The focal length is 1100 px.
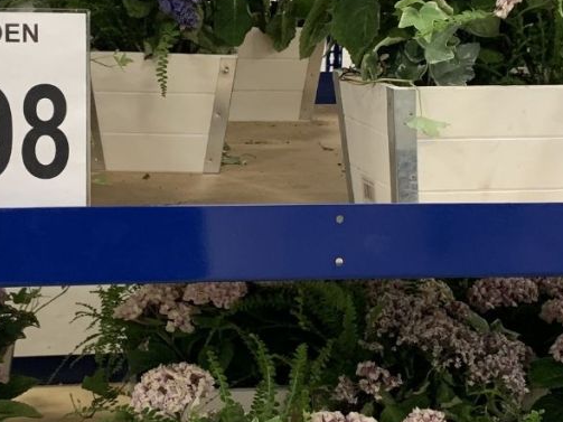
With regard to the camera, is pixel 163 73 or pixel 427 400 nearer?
pixel 163 73

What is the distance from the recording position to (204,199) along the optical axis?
1.08m

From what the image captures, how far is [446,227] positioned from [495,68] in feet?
0.56

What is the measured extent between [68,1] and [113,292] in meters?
0.51

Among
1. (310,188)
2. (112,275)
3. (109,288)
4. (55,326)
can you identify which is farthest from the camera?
(55,326)

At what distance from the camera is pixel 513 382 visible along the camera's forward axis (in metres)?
1.42

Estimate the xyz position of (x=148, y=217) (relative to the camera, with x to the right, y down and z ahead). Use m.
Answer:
(-0.11, 0.01, 0.92)

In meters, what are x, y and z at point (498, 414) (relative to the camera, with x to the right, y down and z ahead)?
(0.28, 0.27, 1.44)

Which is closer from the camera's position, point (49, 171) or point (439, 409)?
point (49, 171)

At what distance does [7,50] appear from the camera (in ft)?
2.98

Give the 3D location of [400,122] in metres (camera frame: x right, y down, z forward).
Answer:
(0.10, -0.08, 0.98)

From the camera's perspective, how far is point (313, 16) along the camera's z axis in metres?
1.07

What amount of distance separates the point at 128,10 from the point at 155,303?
1.66 ft

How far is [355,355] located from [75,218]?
25.8 inches

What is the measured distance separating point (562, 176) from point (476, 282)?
658 mm

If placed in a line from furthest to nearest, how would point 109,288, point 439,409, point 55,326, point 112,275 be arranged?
point 55,326, point 109,288, point 439,409, point 112,275

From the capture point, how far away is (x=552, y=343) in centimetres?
162

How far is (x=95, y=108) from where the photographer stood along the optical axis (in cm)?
122

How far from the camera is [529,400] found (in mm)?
1523

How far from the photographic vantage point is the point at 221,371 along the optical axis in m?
1.27

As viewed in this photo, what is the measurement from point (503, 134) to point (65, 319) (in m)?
1.32

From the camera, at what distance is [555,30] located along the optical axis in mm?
1019

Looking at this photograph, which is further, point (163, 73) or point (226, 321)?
point (226, 321)
